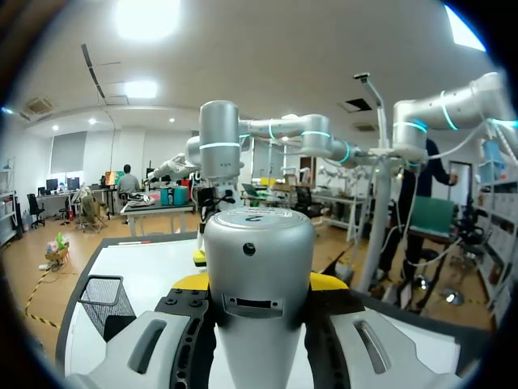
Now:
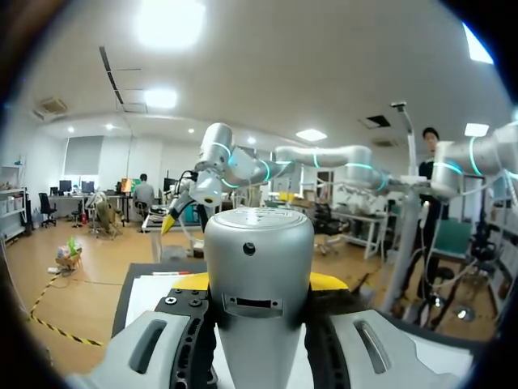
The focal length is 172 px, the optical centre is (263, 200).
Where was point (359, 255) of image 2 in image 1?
[341, 237]
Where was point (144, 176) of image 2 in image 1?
[127, 167]
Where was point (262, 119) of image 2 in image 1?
[241, 105]
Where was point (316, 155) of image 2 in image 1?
[271, 126]
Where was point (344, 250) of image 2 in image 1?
[326, 232]
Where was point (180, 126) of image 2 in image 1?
[160, 116]
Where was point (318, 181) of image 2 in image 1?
[301, 167]
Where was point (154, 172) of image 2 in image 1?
[137, 163]
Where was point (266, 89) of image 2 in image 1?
[243, 75]
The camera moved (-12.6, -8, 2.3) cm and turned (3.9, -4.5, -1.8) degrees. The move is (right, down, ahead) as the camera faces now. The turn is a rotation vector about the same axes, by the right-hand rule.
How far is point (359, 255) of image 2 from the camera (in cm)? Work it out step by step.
Match in image 1: (341, 237)
Lens distortion: too large to triangulate
Depth by eye ≈ 274.6 cm
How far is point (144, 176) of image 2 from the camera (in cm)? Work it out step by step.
Match in image 1: (127, 167)
Lens distortion: too large to triangulate
Depth by eye ≈ 348.9 cm
